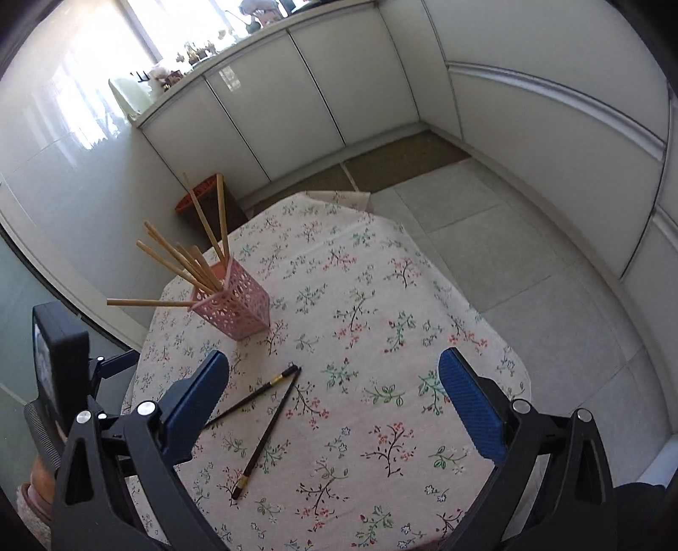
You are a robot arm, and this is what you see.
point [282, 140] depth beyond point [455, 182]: 0.257 m
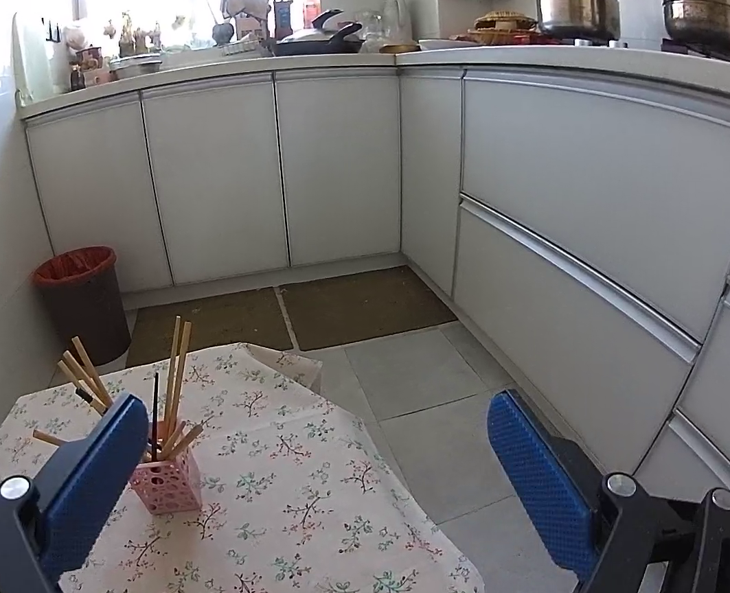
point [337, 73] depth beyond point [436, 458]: 0.323 m
